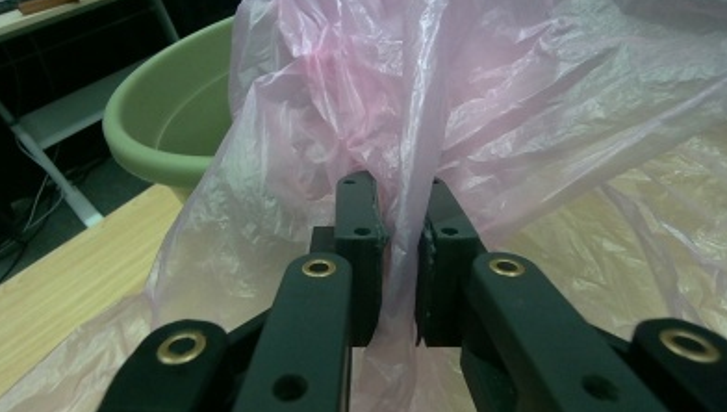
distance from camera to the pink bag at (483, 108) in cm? From the viewpoint of this photo, the pink bag at (483, 108) is 11.6 cm away.
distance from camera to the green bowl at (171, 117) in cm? From the viewpoint of this photo, the green bowl at (171, 117) is 23.4 cm away.
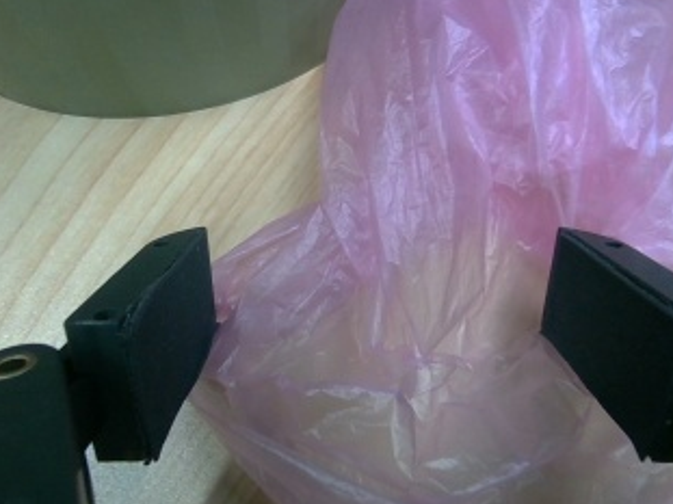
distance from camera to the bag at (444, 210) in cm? From the viewpoint of this photo, the bag at (444, 210) is 10.7 cm away.
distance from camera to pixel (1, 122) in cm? From the viewpoint of this photo, pixel (1, 122) is 13.0 cm away.
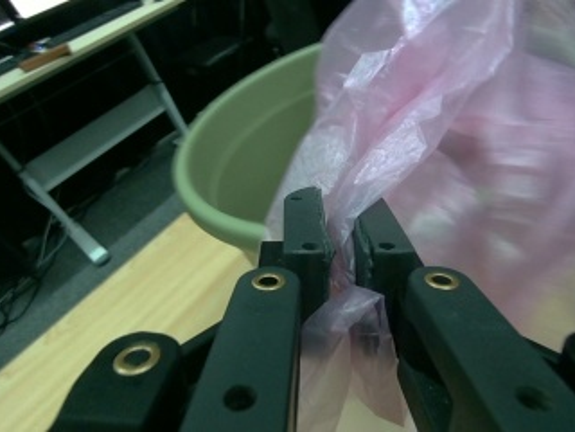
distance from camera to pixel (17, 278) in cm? From the viewpoint of this photo, pixel (17, 278) is 158.2 cm away.
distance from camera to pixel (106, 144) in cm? From the viewpoint of this photo, pixel (106, 144) is 189.9 cm away.
